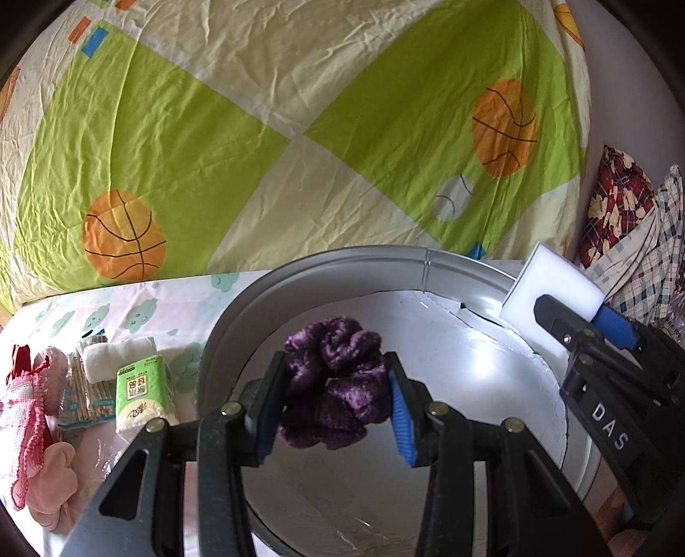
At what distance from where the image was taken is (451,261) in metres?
0.246

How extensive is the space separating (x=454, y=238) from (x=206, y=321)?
348 mm

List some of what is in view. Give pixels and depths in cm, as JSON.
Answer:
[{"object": "purple fluffy scrunchie", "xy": [333, 376], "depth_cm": 10.2}, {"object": "green tissue pack", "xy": [142, 394], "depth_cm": 14.5}, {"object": "basketball-print quilt", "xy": [257, 129], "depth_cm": 22.7}, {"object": "cloud-print sheet", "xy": [142, 309], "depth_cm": 27.4}, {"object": "round grey bin", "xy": [385, 265], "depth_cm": 26.2}, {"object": "white roll", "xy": [116, 356], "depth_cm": 16.6}]

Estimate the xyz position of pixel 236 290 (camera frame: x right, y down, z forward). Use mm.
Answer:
(-121, -3, 308)

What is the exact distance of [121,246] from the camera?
0.859ft

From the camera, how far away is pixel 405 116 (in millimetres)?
257

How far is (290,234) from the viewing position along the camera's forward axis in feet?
1.086

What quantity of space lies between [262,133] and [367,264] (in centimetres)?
17.8

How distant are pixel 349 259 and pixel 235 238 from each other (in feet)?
0.528

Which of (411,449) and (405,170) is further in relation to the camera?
(405,170)

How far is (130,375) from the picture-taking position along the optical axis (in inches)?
6.22

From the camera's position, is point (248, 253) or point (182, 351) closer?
point (182, 351)

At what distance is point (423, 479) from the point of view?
12.4cm

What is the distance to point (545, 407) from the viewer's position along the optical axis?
14.3 centimetres

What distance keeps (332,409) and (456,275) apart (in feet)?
0.703

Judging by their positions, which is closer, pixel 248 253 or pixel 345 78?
pixel 345 78

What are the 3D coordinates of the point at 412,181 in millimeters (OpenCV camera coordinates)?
(100, -144, 307)

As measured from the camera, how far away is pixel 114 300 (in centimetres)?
28.6
